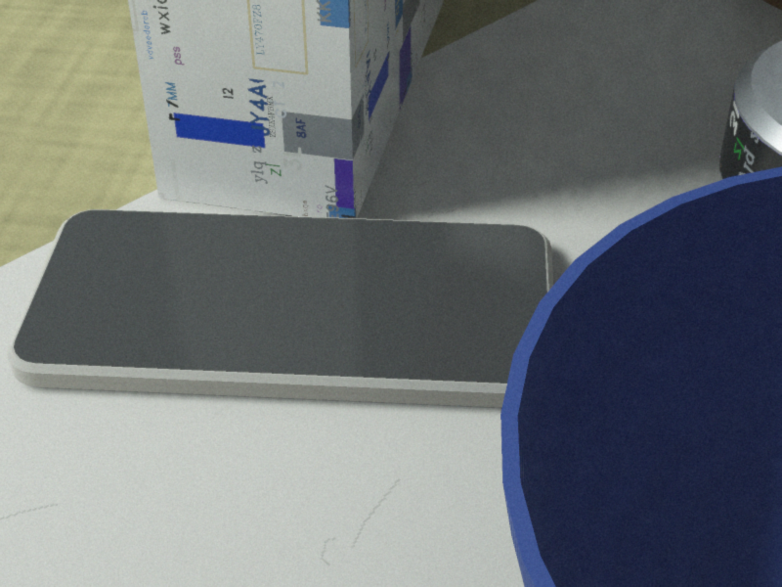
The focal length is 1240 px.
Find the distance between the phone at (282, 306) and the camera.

330 millimeters

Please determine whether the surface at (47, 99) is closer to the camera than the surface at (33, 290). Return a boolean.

false

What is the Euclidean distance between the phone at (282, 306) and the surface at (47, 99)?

147 millimeters

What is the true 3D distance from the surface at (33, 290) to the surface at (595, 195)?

168 millimeters

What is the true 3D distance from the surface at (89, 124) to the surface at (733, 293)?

227 millimeters

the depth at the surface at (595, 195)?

381 millimeters

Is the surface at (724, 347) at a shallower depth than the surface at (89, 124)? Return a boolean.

true

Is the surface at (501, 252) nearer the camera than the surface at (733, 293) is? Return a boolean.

false

